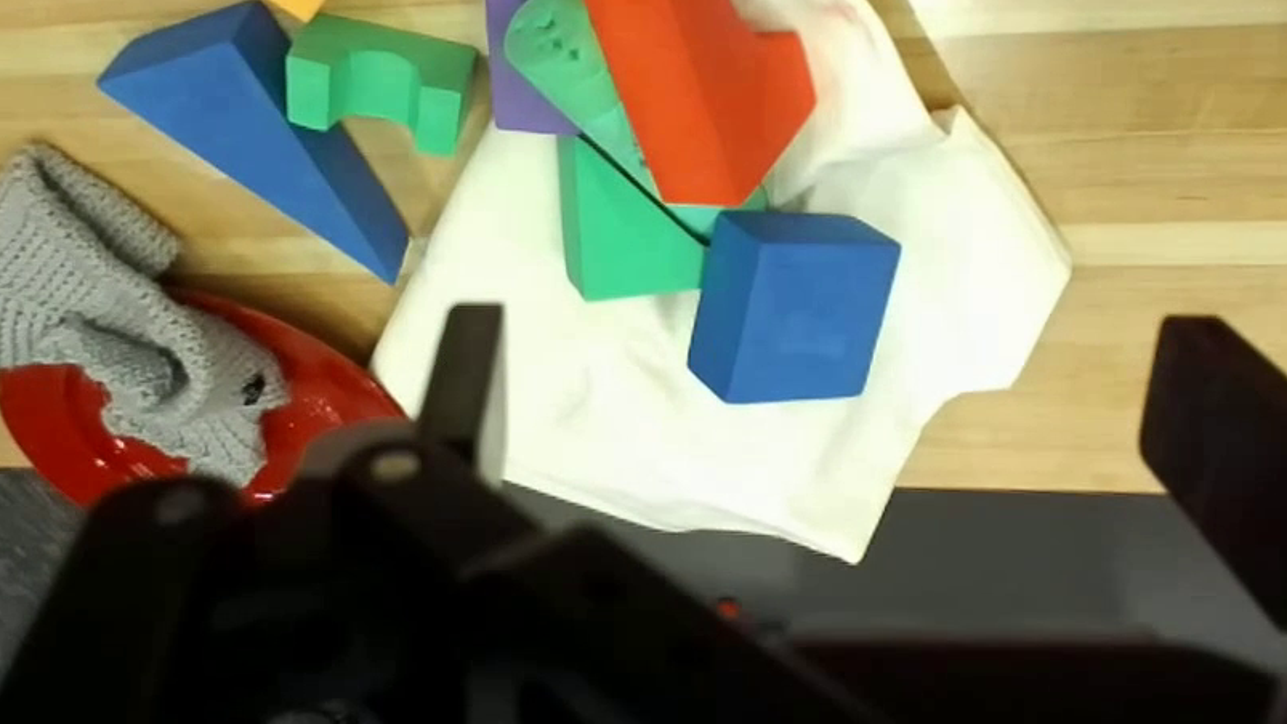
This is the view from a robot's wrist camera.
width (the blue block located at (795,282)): 0.079 m
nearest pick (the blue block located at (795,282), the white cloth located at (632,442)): the blue block
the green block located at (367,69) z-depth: 0.522 m
